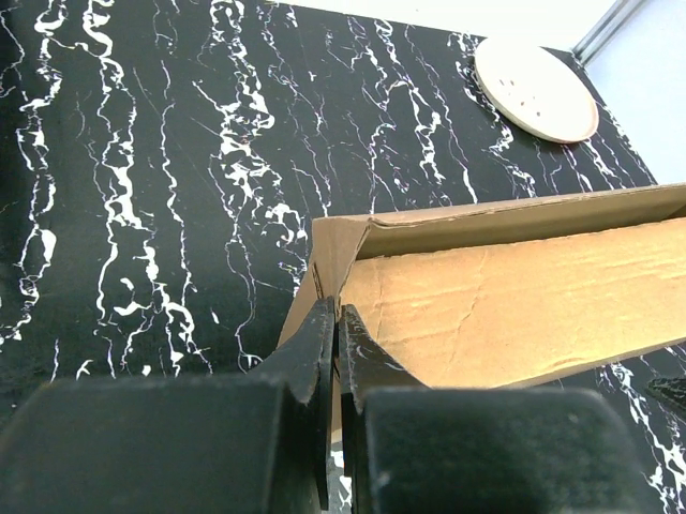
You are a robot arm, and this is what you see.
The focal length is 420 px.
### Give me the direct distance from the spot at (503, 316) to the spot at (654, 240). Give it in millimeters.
Around 121mm

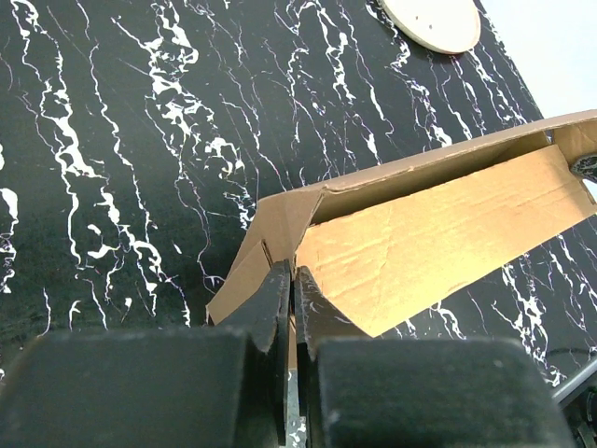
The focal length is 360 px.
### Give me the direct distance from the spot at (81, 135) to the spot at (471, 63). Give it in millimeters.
Around 577mm

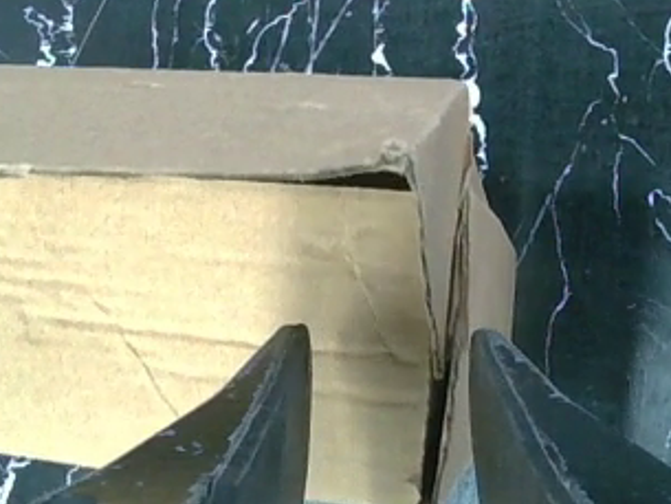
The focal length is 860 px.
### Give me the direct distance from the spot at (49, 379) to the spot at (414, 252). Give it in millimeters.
Around 79mm

